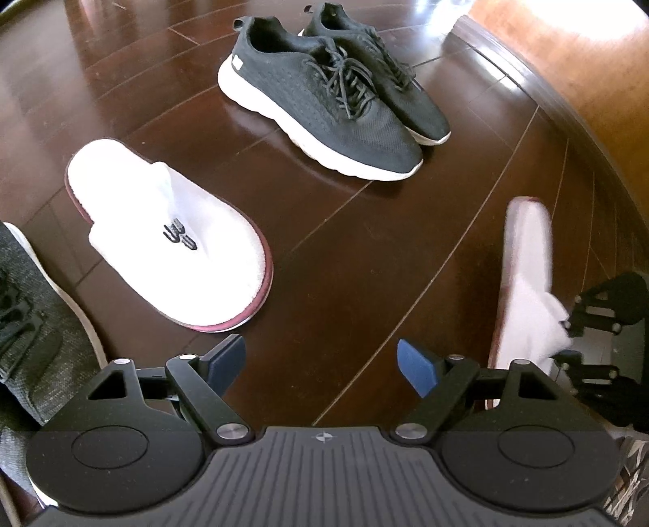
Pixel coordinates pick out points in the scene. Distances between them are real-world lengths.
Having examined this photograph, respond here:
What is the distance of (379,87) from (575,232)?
17.73 inches

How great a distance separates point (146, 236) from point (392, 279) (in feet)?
0.74

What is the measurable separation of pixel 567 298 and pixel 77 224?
0.65 m

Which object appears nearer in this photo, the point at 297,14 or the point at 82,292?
the point at 82,292

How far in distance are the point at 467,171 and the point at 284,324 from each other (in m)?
0.33

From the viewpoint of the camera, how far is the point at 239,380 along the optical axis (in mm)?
231

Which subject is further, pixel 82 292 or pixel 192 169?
pixel 192 169

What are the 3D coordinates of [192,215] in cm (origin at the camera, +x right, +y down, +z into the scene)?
(-10.8, -4.6, 22.3)

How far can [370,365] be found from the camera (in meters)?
0.26

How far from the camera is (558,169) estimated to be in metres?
0.49

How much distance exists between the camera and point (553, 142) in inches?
20.86

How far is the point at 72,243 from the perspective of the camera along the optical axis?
0.23 meters

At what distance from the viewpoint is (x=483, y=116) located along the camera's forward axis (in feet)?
1.50

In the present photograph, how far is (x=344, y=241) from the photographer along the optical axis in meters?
0.29

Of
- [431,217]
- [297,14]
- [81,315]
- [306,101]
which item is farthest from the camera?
[297,14]

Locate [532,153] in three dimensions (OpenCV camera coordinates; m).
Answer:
(0.406, -0.238, 0.468)

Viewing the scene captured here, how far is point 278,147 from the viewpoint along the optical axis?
1.031 ft

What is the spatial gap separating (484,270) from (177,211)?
32.9 cm

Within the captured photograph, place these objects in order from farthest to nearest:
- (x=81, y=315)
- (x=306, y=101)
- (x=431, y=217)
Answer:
(x=431, y=217) → (x=306, y=101) → (x=81, y=315)

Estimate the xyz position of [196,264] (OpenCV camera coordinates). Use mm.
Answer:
(-98, -7, 213)

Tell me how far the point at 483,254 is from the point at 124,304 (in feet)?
1.28

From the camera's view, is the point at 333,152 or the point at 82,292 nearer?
the point at 82,292

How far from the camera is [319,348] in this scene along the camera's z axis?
0.26 metres
